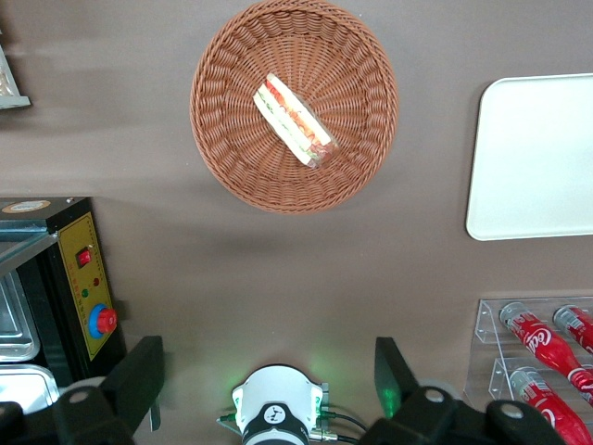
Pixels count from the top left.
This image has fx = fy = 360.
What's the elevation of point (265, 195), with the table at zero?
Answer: Relative to the table, the height of point (265, 195) is 4.2 centimeters.
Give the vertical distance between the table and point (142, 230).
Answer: Point (142, 230) is 0.0 centimeters above the table.
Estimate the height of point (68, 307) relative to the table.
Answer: Measured up from the table, point (68, 307) is at 12.8 centimeters.
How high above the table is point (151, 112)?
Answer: Relative to the table, the height of point (151, 112) is 0.0 centimeters.
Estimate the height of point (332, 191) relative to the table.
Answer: Relative to the table, the height of point (332, 191) is 4.2 centimeters.
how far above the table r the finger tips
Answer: The fingertips are 45.1 centimeters off the table.
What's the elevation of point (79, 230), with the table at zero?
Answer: Measured up from the table, point (79, 230) is at 6.2 centimeters.
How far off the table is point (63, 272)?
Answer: Relative to the table, the height of point (63, 272) is 12.2 centimeters.
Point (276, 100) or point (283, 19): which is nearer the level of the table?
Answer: Of point (276, 100) and point (283, 19), point (283, 19) is lower.
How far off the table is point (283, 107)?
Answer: Relative to the table, the height of point (283, 107) is 7.9 centimeters.
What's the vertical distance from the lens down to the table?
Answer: The camera is 58.5 centimeters above the table.
